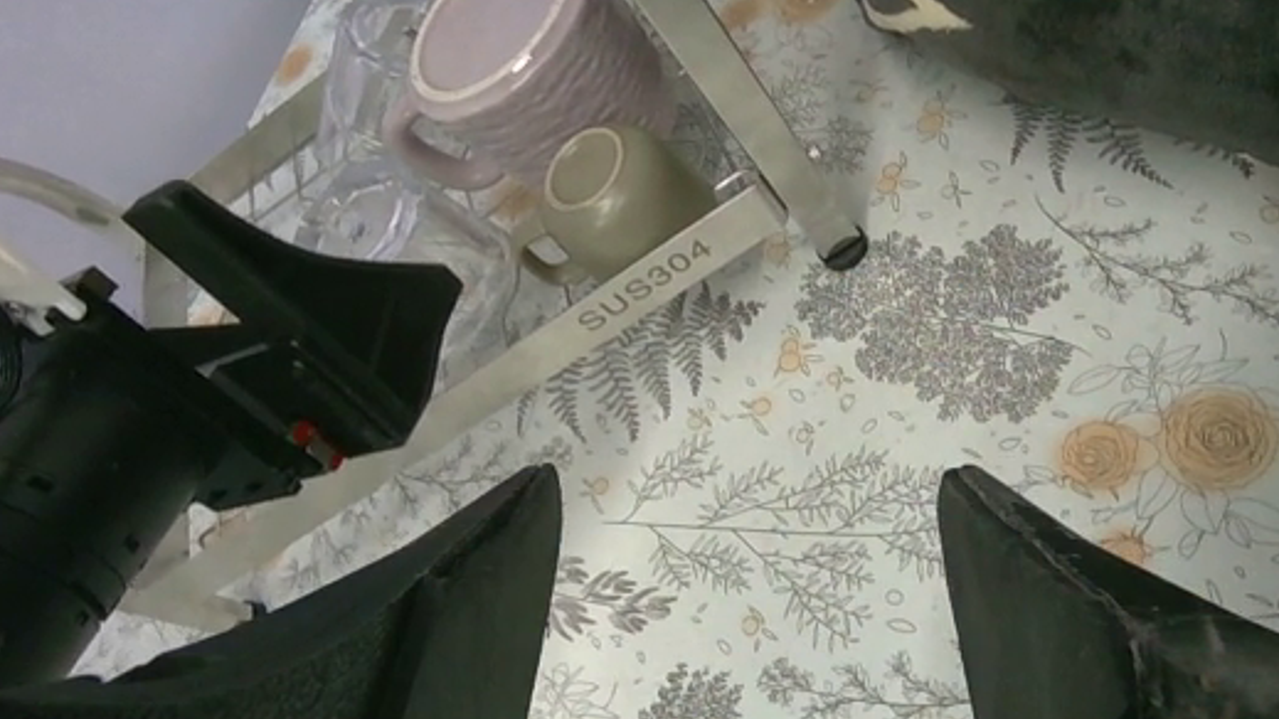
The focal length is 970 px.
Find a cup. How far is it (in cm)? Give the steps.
Location: (624, 195)
Edge pixels: (565, 149), (638, 257)
Apparent span = sqrt((638 - 565)^2 + (257 - 149)^2) = 130 px
Actual span ≈ 5.6 cm
Depth = focal length * actual span / apparent span = 970 * 5.6 / 130 = 41.8 cm
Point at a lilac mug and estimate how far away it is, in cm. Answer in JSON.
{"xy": [535, 55], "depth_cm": 38.6}
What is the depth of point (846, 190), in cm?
46.3
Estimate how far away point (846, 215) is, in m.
0.425
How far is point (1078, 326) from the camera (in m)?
0.383
